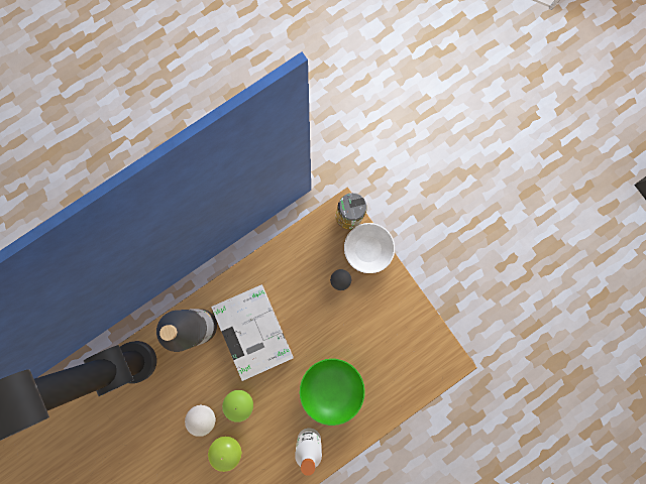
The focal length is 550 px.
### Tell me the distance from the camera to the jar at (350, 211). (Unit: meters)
1.29

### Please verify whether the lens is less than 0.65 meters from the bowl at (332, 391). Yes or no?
no

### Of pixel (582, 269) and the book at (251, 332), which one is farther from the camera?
pixel (582, 269)

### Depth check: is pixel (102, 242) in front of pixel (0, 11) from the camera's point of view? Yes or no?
yes

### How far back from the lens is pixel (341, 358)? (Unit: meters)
1.40

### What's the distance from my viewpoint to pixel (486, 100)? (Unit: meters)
2.34

